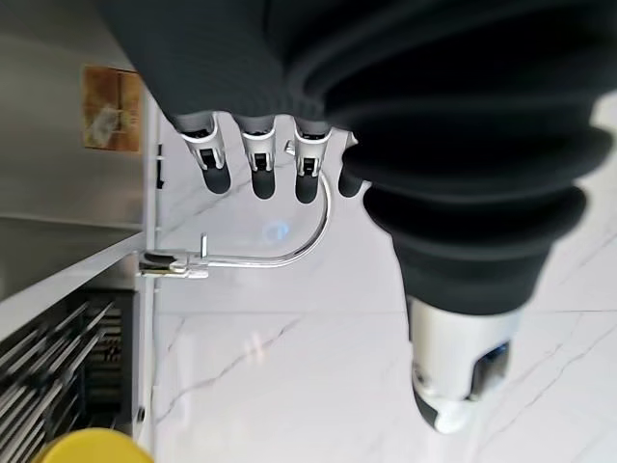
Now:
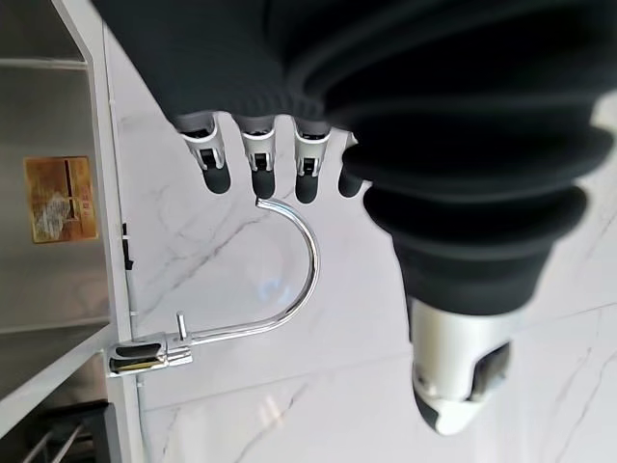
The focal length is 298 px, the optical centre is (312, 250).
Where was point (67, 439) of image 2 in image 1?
[99, 316]
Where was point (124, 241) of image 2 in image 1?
[158, 161]
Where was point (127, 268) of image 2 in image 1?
[158, 187]
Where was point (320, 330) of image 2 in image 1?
[319, 277]
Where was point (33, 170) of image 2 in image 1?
[89, 77]
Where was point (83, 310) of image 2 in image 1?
[121, 214]
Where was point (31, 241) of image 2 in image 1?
[81, 144]
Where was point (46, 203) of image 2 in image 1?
[98, 111]
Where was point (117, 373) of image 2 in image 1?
[142, 273]
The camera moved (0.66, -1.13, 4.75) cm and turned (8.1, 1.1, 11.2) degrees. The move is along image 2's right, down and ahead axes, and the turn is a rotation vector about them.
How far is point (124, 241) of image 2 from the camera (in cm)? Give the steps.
In image 1: (158, 161)
Lens distortion: small
Corrected for the turn = (158, 161) rotated by (-8.1, -1.1, -11.2) degrees = (144, 236)
Disparity in x = 144 - 124 = 20 px
Pixels from centre = 144 - 312 = -168 px
Depth = (focal length * move right - pixels from centre * move ahead) / disparity = (298 * 0.66 - (-168) * 4.75) / 20 = (196.68 - (-798)) / 20 = 994.68 / 20 = 49.7 cm
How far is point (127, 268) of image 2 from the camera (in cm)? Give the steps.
In image 1: (158, 187)
Lens distortion: small
Corrected for the turn = (158, 187) rotated by (-8.1, -1.1, -11.2) degrees = (147, 261)
Disparity in x = 147 - 127 = 20 px
Pixels from centre = 147 - 312 = -165 px
Depth = (focal length * move right - pixels from centre * move ahead) / disparity = (298 * 0.66 - (-165) * 4.75) / 20 = (196.68 - (-783.75)) / 20 = 980.43 / 20 = 49.0 cm
